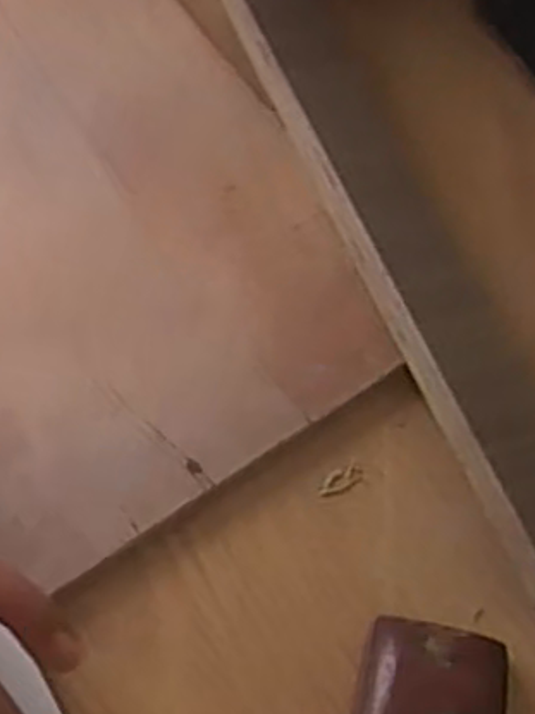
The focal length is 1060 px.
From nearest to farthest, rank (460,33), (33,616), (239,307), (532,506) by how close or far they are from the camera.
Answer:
(33,616) → (532,506) → (239,307) → (460,33)

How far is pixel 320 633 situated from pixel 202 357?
116mm

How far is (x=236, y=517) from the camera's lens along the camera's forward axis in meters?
0.403

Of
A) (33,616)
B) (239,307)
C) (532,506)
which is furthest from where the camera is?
(239,307)

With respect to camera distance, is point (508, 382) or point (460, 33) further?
point (460, 33)

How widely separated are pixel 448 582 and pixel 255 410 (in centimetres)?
9.7

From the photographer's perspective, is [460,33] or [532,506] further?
[460,33]

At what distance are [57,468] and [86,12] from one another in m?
0.215

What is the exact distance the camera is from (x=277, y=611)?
0.391 meters

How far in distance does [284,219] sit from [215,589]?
0.510ft

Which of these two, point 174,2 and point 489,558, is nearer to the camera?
point 489,558

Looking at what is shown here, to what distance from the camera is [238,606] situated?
391 mm

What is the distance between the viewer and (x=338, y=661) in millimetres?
385

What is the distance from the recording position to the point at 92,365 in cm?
41.3

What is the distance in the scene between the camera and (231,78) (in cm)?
46.6

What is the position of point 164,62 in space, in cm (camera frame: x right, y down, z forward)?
(-4.6, -12.9, 46.8)

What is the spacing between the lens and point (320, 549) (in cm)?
40.1

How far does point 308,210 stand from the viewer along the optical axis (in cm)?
44.5

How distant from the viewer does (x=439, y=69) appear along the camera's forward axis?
47.2cm

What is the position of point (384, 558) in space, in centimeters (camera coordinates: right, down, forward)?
(4.4, 7.7, 40.2)

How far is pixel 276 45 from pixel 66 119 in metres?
0.095

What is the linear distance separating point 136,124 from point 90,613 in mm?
207

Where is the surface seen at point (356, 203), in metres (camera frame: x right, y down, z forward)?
(0.035, -0.060, 0.423)
